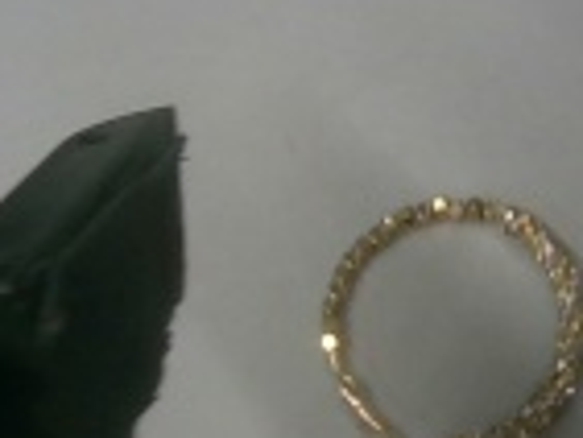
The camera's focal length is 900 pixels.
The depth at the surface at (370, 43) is 0.17m.
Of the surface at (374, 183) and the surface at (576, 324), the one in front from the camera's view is the surface at (576, 324).
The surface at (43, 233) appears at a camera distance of 0.08m.
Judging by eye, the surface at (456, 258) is 0.15m from the camera.
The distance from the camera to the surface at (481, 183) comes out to 0.15m.
